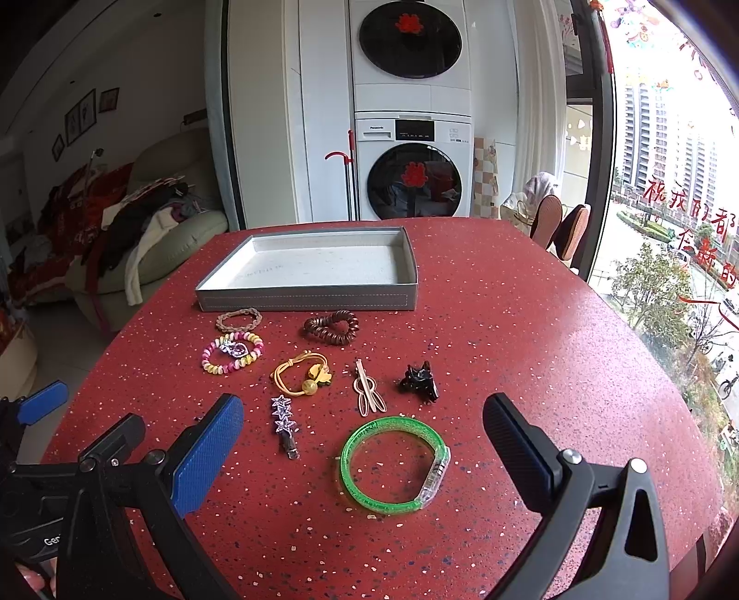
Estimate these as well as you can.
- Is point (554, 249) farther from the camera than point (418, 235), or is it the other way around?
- point (554, 249)
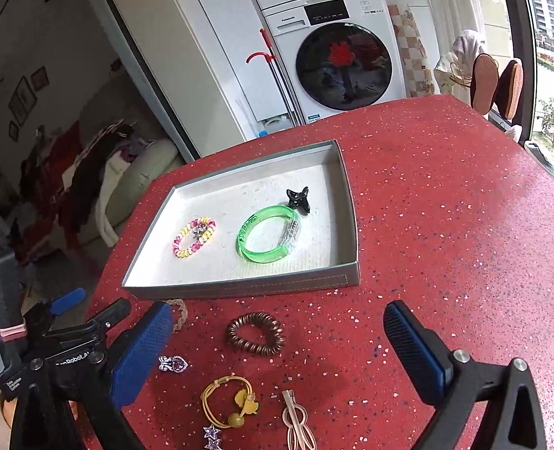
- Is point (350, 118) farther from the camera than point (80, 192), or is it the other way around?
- point (80, 192)
